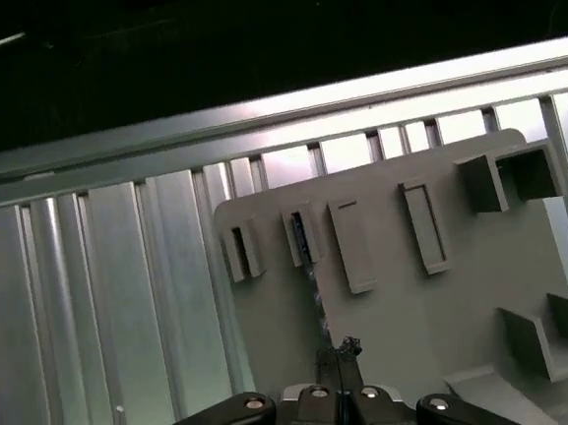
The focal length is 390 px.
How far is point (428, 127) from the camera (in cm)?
26.2
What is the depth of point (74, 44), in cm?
103.6
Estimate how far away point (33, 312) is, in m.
0.252
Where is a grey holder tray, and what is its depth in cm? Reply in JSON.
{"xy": [431, 243], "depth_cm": 23.7}
